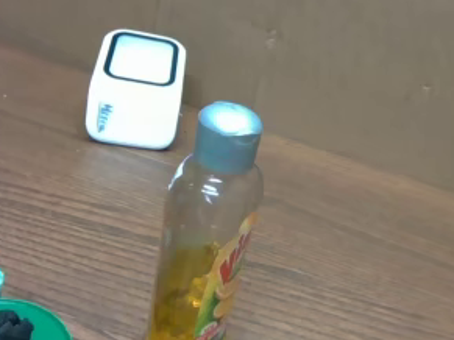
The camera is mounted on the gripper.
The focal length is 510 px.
Would the white barcode scanner be cut away before the middle if you cropped the photo bit by bit from its left side?
Yes.
With image rows numbered from the top starting at zero, is the row number of the white barcode scanner larger than that of the bottle at pixel (216,186)?
No.
Suppose the robot wants the white barcode scanner to leave its view as fast as possible. Should it rotate the camera right or left?
Right.
A rangefinder aimed at the white barcode scanner accidentally measured the silver cap at pixel (230,125) instead. Is the resulting reading for the white barcode scanner too low or too high?
Too low.
Would the white barcode scanner take up more room on the table than the silver cap at pixel (230,125)?
Yes.
Lit by the same flash from equal distance, which of the silver cap at pixel (230,125) or the white barcode scanner would block less of the light?
The silver cap.
